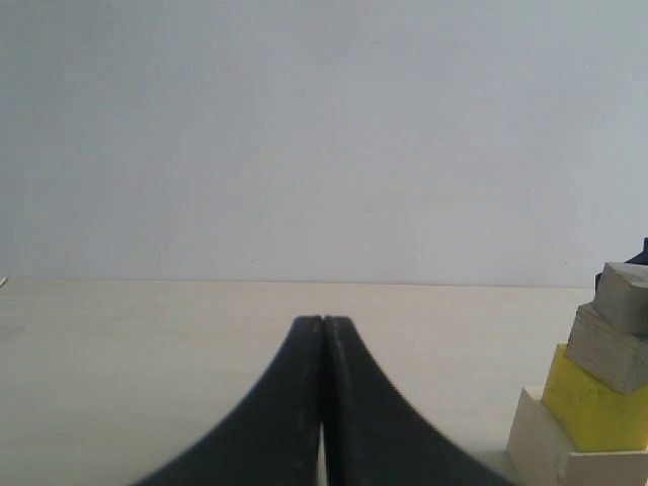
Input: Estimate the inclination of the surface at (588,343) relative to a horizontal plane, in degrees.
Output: 89
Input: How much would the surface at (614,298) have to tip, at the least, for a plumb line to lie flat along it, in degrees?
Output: 5
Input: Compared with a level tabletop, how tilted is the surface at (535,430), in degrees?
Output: 90
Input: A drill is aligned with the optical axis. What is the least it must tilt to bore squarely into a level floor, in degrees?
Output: 65
